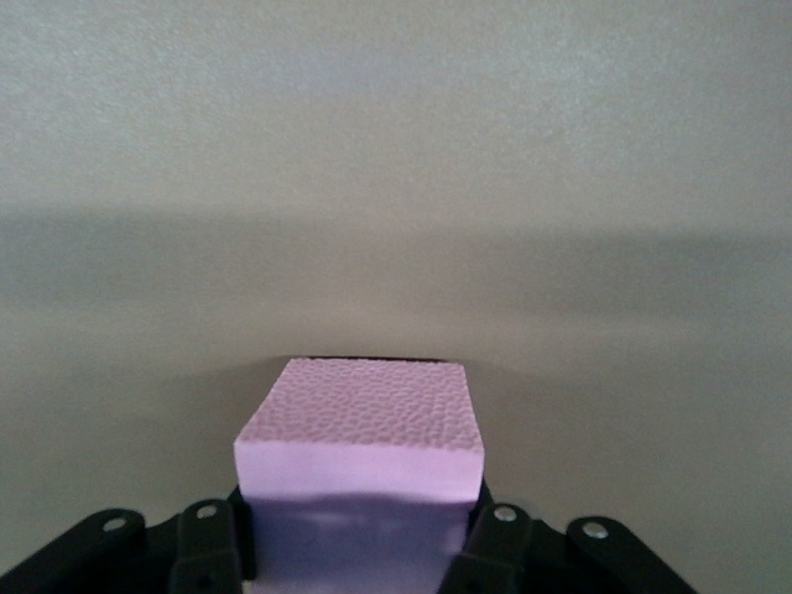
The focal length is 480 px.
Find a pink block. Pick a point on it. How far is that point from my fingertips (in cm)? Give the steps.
Where the fingertips would meet: pixel (369, 483), depth ~ 16.4 cm
Pink block: pixel (359, 454), depth ~ 11.2 cm
Ahead = object depth - fingertip depth = 11.2 - 16.4 = -5.2 cm
Right of the fingertips ~ 0.1 cm
Down from the fingertips ~ -2.7 cm
Distance = sqrt(ahead**2 + right**2 + down**2) = sqrt((-5.2)**2 + 0.1**2 + (-2.7)**2) = 5.9 cm
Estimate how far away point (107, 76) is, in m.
0.145
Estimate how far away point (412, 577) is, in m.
0.122
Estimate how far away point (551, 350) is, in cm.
17.5
